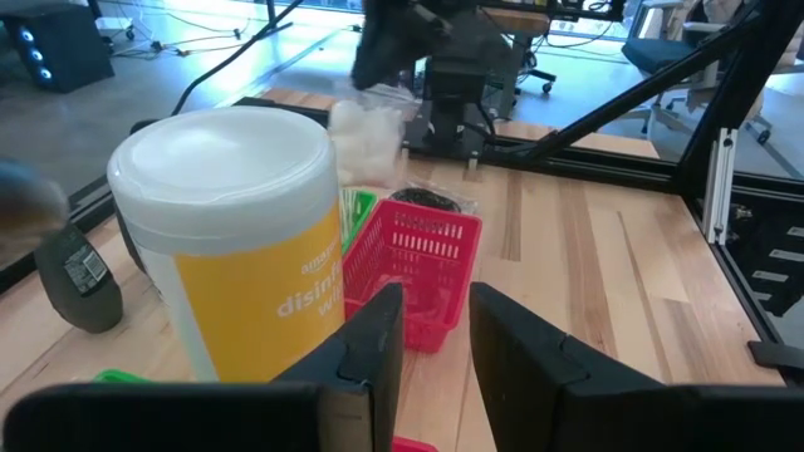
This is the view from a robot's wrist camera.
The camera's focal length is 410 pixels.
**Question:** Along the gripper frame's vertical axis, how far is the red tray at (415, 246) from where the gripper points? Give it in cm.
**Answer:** Down by 12.2 centimetres

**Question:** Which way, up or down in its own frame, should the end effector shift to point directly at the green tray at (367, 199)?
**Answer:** Down

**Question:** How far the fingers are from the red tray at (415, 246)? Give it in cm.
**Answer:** Approximately 35.6 centimetres

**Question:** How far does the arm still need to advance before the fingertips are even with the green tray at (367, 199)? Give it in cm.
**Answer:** Approximately 34.3 centimetres

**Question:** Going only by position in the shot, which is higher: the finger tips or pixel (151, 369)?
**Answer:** The finger tips

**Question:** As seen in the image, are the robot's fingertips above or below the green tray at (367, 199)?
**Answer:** Below

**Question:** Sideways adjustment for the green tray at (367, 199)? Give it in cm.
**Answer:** Left by 5.3 centimetres

